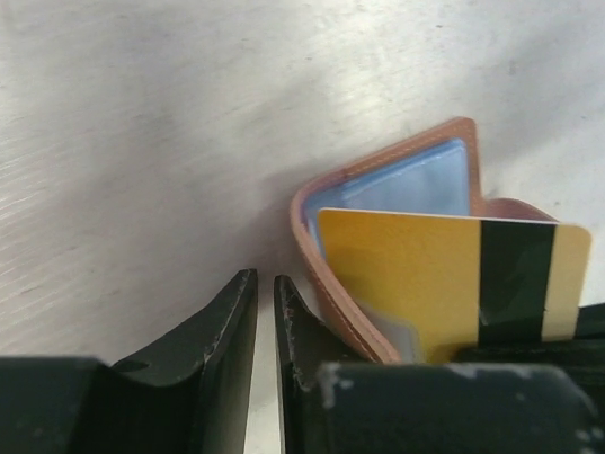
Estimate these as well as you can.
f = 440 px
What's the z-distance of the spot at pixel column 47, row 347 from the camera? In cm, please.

12.5 cm

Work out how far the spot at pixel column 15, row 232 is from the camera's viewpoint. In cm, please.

11.1 cm

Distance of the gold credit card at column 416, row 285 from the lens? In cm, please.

10.0 cm

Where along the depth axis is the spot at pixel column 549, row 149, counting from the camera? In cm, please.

20.4 cm

